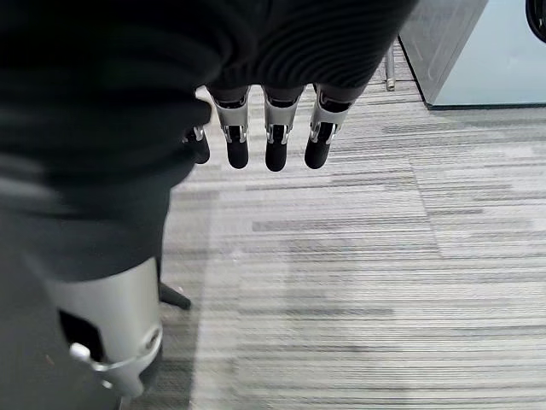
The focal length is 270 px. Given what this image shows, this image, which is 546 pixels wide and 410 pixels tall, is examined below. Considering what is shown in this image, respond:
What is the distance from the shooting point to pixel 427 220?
24.61 inches

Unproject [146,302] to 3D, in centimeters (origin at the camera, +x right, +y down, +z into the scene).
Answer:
(-3.1, 2.3, 7.4)

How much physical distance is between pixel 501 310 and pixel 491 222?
0.197 meters

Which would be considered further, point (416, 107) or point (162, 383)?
point (416, 107)

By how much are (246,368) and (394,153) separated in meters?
0.648

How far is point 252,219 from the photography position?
0.694 metres

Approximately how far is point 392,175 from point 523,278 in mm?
339

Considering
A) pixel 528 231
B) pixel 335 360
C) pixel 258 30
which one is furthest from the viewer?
pixel 528 231

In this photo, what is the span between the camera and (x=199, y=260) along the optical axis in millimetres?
657

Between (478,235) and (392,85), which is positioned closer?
(478,235)

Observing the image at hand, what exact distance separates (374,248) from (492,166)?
38.6cm

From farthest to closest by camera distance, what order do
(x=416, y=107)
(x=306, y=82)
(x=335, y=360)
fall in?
(x=416, y=107), (x=335, y=360), (x=306, y=82)

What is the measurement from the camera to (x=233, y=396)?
20.13 inches

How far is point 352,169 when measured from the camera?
725mm

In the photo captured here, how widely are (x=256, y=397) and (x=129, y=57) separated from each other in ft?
1.925

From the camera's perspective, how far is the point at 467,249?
1.906ft

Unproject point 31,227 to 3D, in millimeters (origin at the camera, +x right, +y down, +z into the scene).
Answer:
(-44, 2, 51)

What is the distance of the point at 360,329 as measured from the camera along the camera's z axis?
1.755ft

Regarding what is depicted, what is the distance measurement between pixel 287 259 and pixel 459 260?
0.366 meters

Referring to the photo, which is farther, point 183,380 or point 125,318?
point 183,380

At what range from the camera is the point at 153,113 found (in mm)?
54

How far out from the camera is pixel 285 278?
0.606m

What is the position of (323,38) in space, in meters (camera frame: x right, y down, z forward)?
(0.018, -0.049, 0.074)
